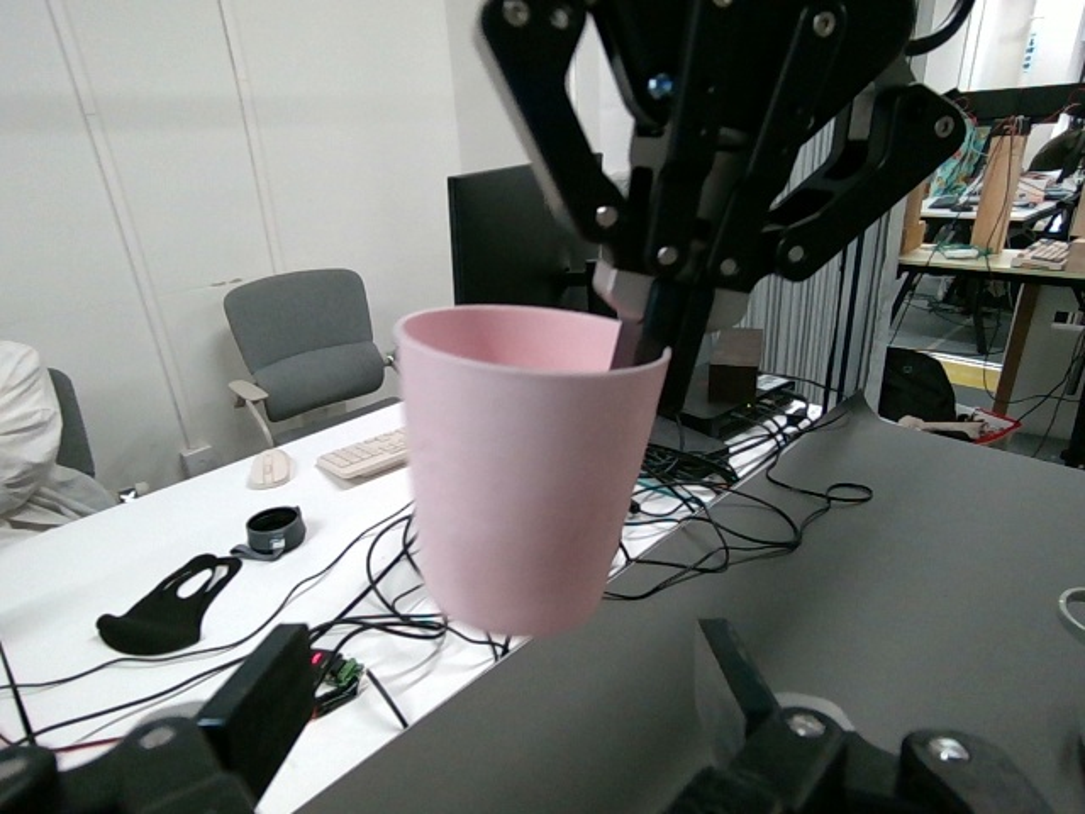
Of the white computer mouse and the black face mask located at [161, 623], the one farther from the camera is the white computer mouse.
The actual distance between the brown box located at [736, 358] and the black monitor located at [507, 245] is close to 53.1 centimeters.
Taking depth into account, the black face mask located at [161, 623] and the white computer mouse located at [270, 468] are 36.9 centimeters apart.
